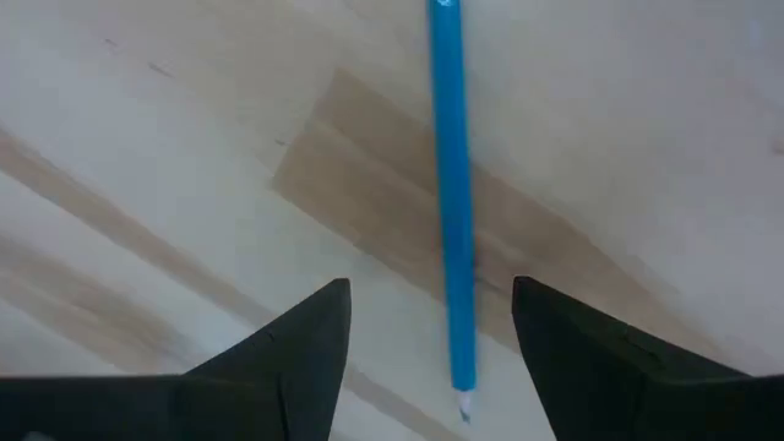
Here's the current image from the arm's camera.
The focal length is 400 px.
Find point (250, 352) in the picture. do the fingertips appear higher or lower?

Higher.

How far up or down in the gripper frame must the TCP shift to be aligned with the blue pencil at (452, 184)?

Up: 1.1 inches.

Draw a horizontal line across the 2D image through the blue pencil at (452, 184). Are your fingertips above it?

No.

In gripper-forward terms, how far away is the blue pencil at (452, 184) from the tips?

About 0.2 inches.

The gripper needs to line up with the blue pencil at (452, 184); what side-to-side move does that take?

Right: 0.2 inches.

